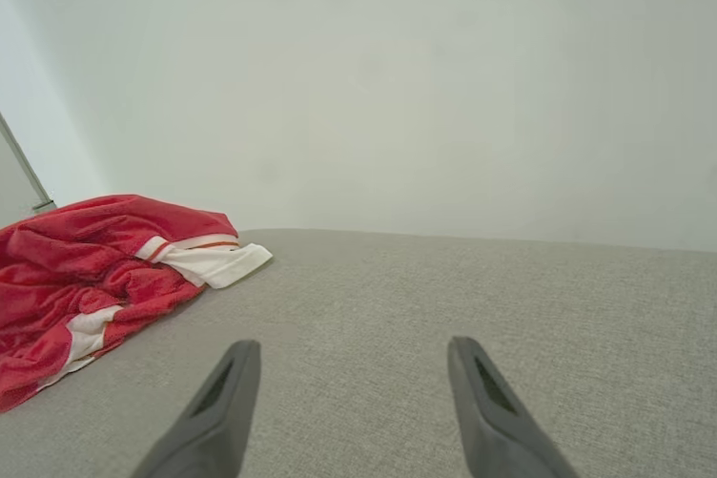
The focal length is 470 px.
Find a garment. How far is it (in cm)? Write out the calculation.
Pixel: (74, 285)
Edges: (57, 208), (130, 337)
Apparent size = sqrt((130 - 57)**2 + (337 - 208)**2) = 148 px
True size ~ 11.4 cm
Depth = focal length * true size / apparent size = 470 * 11.4 / 148 = 36.2 cm
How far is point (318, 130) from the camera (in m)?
0.657
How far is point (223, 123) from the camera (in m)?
0.755
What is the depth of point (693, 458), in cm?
17.9
